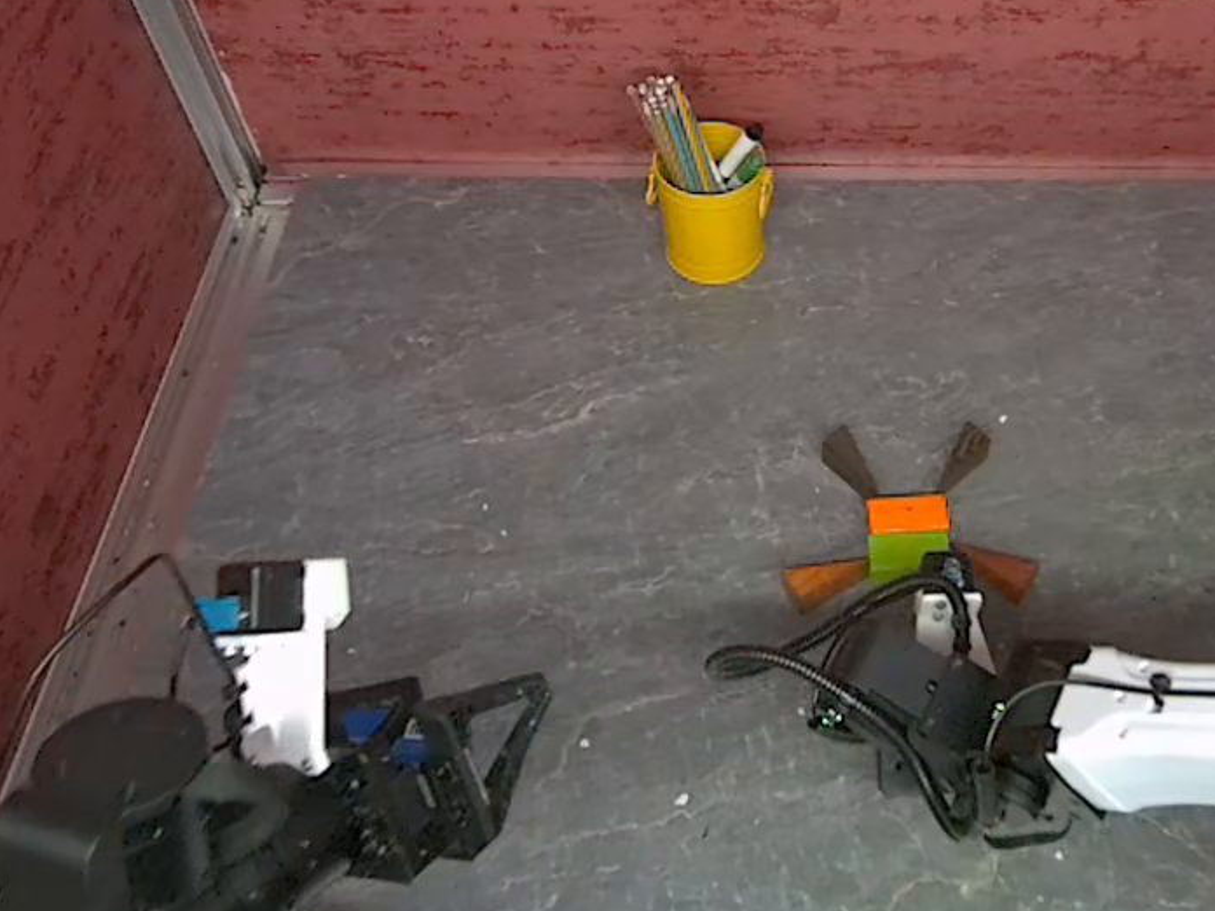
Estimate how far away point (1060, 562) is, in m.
0.980
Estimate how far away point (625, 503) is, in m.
1.007
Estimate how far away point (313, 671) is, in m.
0.547
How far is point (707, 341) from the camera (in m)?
1.107
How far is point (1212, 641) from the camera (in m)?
0.935
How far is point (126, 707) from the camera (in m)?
0.472
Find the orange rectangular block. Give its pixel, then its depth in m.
(887, 513), 0.970 m
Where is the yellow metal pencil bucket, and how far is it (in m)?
(714, 238), 1.119 m
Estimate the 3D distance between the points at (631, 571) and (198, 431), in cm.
41.6
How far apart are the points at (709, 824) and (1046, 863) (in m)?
0.226
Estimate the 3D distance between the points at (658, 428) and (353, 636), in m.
0.282
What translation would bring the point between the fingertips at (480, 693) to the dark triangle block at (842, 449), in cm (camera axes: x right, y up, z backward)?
19.7, 7.7, -37.6
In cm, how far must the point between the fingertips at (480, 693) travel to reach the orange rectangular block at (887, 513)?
40.6
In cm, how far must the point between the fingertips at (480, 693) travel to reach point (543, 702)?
5.0
